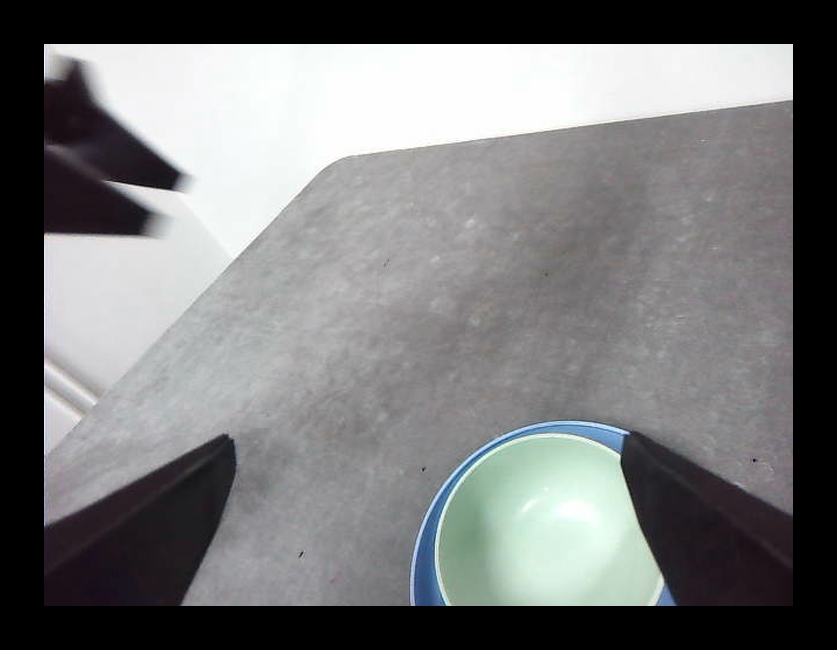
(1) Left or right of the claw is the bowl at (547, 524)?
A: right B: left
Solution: A: right
